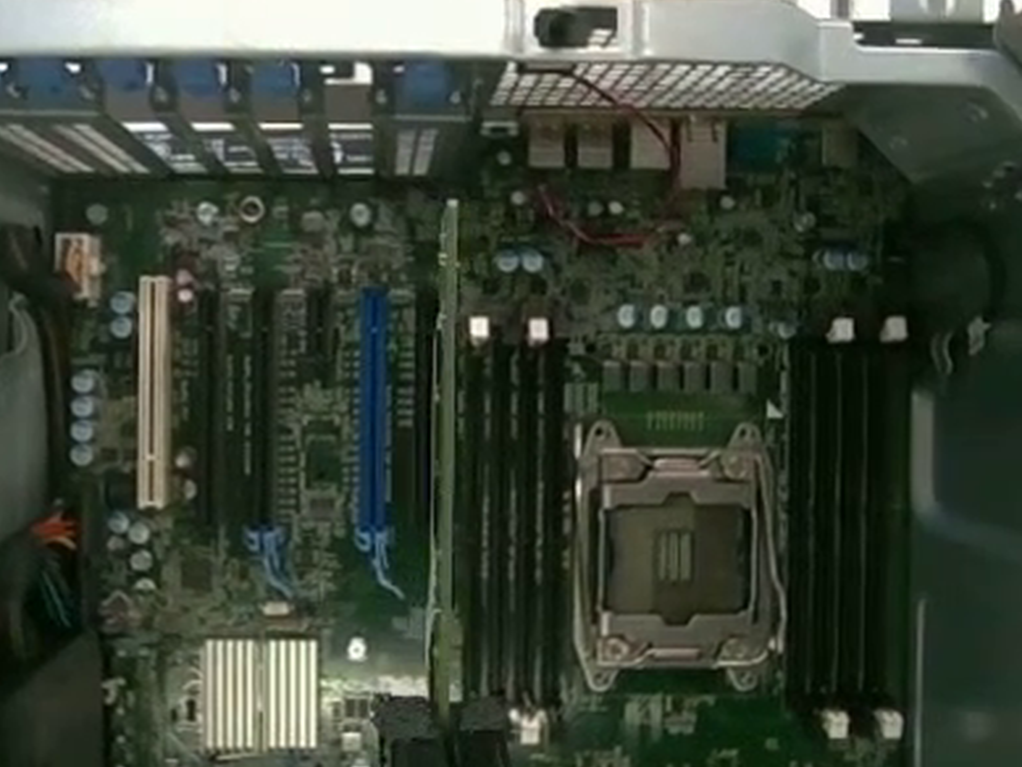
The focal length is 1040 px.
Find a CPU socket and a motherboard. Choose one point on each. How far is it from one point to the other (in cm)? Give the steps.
CPU socket: pixel (681, 581), depth ≈ 39.5 cm
Motherboard: pixel (534, 432), depth ≈ 39.6 cm
Offset in the image plane ≈ 8.0 cm
Depth offset = 39.6 − 39.5 = 0.1 cm
Total distance = √(offset in the image plane² + depth offset²) = √(8.0² + 0.1²) = 8.0 cm
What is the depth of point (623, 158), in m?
0.384
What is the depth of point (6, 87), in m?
0.285
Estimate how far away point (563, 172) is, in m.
0.396
